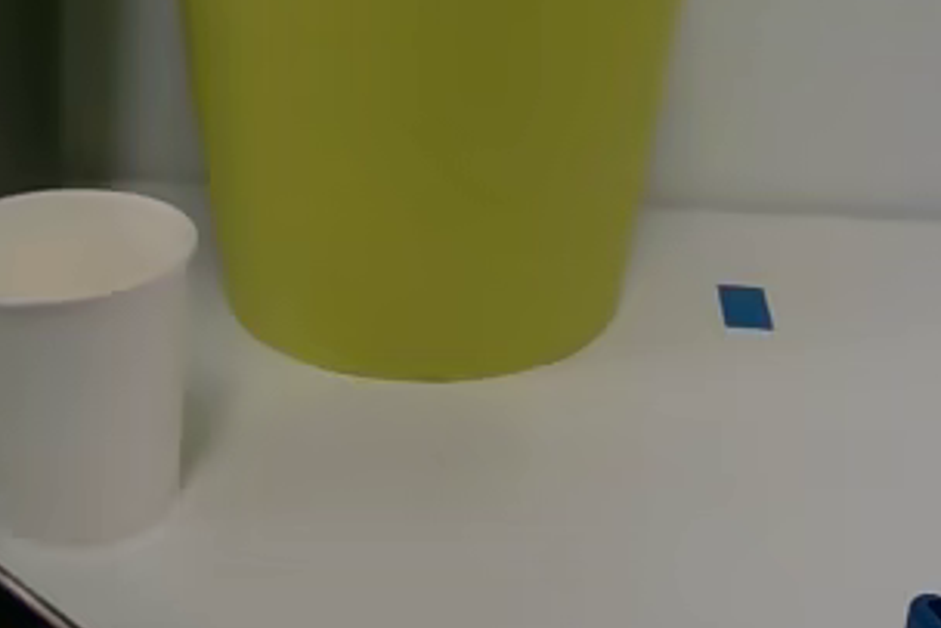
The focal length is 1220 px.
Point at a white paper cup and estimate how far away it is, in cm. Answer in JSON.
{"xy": [69, 341], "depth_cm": 30.0}
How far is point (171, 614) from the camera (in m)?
0.317
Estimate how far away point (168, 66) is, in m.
0.561
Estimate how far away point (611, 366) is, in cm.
44.1
